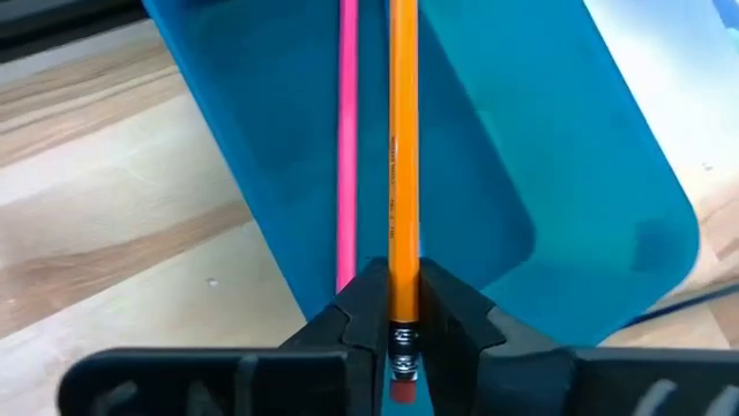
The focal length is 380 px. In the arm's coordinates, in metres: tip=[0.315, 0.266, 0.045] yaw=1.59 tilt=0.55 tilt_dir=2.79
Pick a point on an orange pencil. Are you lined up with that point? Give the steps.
Orange pencil: at (401, 150)
Where the gripper would land: (367, 275)
Gap right in the image: about -0.007 m, after correcting for the viewing angle (in raw pixels, the point is right of the landing spot)
Gap up in the image: about 0.031 m
Image right, in the arm's axes = (cos(yaw), sin(yaw)) = (cos(1.59), sin(1.59)) = (-0.019, 1.000)
Image up, in the arm's axes = (-sin(yaw), cos(yaw)) = (-1.000, -0.019)
Move = gap right * image right + gap up * image up = -0.007 * (-0.019, 1.000) + 0.031 * (-1.000, -0.019) = (-0.031, -0.008) m
New position = tip + move = (0.315, 0.266) + (-0.031, -0.008) = (0.284, 0.258) m
Length of the move = sqrt((-0.031)^2 + (-0.008)^2) = 0.032 m
Lined up (within 0.02 m)? 0.032 >= 0.02, so no
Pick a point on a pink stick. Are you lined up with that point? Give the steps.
Pink stick: at (346, 139)
Where the gripper would land: (367, 275)
Gap right in the image: about -0.011 m
Gap up in the image: about 0.059 m
Image right, in the arm's axes = (cos(yaw), sin(yaw)) = (cos(1.59), sin(1.59)) = (-0.019, 1.000)
Image up, in the arm's axes = (-sin(yaw), cos(yaw)) = (-1.000, -0.019)
Move = gap right * image right + gap up * image up = -0.011 * (-0.019, 1.000) + 0.059 * (-1.000, -0.019) = (-0.059, -0.012) m
New position = tip + move = (0.315, 0.266) + (-0.059, -0.012) = (0.256, 0.254) m
Length of the move = sqrt((-0.059)^2 + (-0.012)^2) = 0.060 m
Lined up (within 0.02 m)? 0.060 >= 0.02, so no
